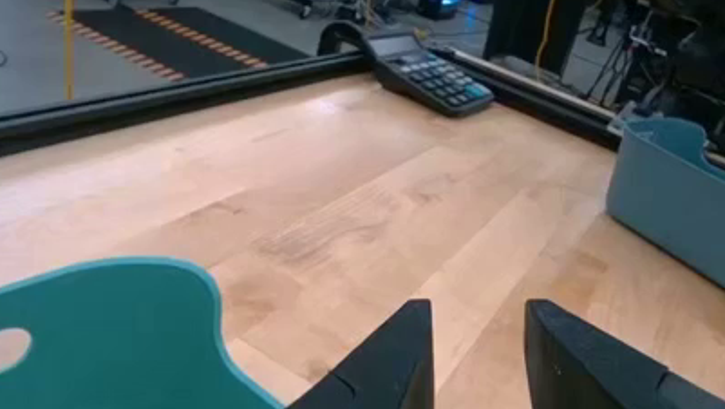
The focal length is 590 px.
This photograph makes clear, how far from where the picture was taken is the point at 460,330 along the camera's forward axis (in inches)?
12.82

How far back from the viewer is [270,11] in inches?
177.67

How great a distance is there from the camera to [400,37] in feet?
2.443

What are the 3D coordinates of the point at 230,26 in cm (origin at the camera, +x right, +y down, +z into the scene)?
(-84.0, -114.8, 393.8)

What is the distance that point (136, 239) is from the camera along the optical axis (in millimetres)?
341

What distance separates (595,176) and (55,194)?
0.474 meters

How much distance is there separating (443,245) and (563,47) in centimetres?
365.0

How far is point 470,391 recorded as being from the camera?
0.936 ft

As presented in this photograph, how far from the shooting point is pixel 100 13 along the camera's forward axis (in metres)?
3.555

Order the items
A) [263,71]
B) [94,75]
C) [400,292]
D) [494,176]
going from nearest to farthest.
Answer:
[400,292]
[494,176]
[263,71]
[94,75]

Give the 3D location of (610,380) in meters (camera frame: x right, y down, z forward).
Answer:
(0.031, 0.022, 0.070)

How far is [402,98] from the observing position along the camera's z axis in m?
0.661

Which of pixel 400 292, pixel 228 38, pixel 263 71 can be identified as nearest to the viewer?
pixel 400 292

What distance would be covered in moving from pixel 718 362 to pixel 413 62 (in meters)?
0.473

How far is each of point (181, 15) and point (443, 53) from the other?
11.372ft

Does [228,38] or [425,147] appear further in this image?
[228,38]

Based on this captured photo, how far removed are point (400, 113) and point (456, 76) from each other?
13.2 cm

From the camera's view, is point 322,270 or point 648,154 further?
point 648,154

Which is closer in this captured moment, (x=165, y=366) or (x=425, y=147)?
(x=165, y=366)

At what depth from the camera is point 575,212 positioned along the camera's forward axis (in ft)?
1.631

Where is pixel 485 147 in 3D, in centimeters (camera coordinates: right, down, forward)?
(12.5, -5.8, 58.8)

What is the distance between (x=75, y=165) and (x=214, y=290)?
0.806ft

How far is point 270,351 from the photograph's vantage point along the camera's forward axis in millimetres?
285
